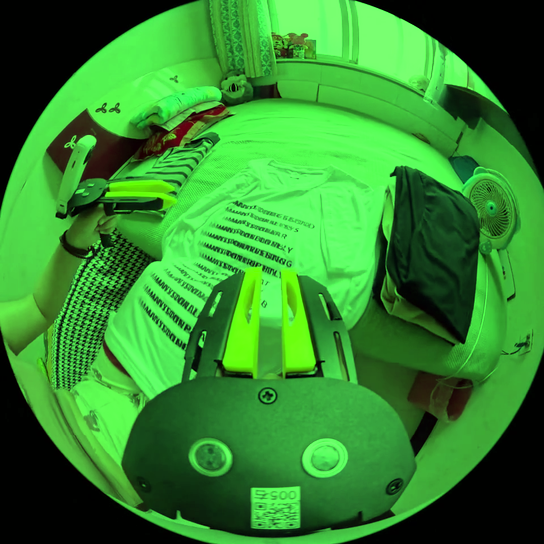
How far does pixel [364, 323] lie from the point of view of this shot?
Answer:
0.282 m.
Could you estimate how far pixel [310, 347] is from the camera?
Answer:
0.066 m.
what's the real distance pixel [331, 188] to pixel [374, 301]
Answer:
0.319 m.
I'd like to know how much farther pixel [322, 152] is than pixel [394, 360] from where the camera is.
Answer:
0.196 m.
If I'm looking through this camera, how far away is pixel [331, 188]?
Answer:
0.391 m.
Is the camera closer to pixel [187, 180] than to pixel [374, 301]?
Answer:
No.
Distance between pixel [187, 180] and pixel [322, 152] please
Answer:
0.514 m.
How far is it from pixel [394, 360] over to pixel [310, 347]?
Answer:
0.382 m.
